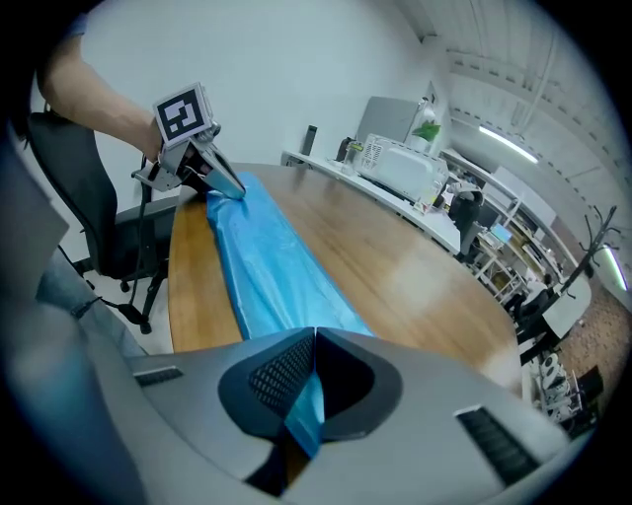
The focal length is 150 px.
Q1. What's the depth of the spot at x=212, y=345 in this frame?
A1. ~8.4 cm

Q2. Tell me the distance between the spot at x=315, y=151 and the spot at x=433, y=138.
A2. ~88.8 cm

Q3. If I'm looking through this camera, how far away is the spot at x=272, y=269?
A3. ~14.8 cm

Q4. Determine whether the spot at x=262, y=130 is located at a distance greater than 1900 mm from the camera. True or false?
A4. false

